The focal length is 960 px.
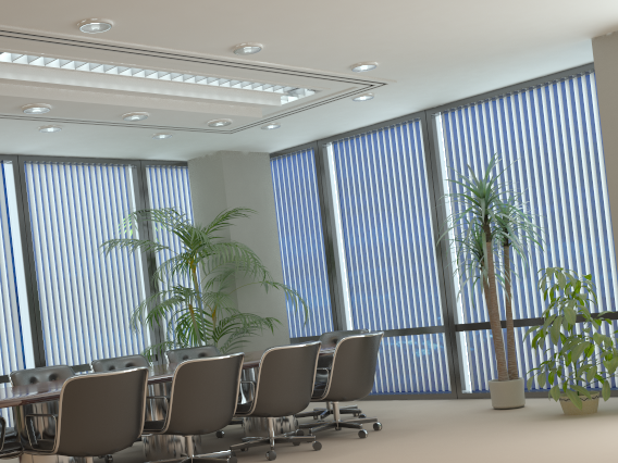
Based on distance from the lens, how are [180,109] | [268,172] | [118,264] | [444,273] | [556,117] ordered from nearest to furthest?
[180,109], [556,117], [444,273], [118,264], [268,172]

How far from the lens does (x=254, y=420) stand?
8.41 metres

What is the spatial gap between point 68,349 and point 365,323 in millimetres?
3373

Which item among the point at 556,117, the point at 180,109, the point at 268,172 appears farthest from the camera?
the point at 268,172

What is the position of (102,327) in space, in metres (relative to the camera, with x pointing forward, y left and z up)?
(10.47, 2.29, -1.06)

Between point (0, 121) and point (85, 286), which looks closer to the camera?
point (0, 121)

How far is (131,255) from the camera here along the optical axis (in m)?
10.9

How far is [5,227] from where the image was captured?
385 inches

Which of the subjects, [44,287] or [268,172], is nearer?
[44,287]

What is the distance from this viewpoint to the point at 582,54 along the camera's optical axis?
872 cm

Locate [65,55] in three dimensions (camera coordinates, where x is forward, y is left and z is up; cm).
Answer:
(667, 169, 122)

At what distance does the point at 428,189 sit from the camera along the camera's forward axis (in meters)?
10.4

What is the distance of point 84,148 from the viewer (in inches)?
394

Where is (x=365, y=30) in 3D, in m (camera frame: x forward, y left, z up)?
(7.06, -0.39, 1.42)

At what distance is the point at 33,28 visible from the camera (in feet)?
19.7

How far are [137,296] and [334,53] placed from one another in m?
4.54

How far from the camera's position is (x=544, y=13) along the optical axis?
23.8 ft

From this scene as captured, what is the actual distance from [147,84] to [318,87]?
66.9 inches

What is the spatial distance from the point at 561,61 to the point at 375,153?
2613 millimetres

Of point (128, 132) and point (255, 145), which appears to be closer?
point (128, 132)

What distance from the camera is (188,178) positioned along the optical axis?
1172cm

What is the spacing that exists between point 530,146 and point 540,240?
3.04 feet

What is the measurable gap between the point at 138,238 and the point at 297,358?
433cm
